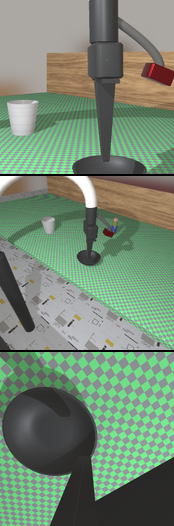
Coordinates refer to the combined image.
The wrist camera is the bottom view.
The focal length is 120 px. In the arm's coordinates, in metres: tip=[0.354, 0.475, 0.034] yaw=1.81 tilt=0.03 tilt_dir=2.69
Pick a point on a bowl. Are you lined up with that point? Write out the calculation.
Bowl: at (49, 430)
Where the gripper would land: (86, 444)
Gap right in the image: about -0.059 m
Gap up in the image: about 0.019 m
Image right, in the arm's axes = (cos(yaw), sin(yaw)) = (cos(1.81), sin(1.81)) = (-0.237, 0.972)
Image up, in the arm's axes = (-sin(yaw), cos(yaw)) = (-0.972, -0.237)
Move = gap right * image right + gap up * image up = -0.059 * (-0.237, 0.972) + 0.019 * (-0.972, -0.237) = (-0.004, -0.062) m
Goal = tip + move = (0.354, 0.475) + (-0.004, -0.062) = (0.350, 0.413) m
Distance to move = sqrt((-0.004)^2 + (-0.062)^2) = 0.062 m
Lined up (within 0.02 m)? 0.062 >= 0.02, so no
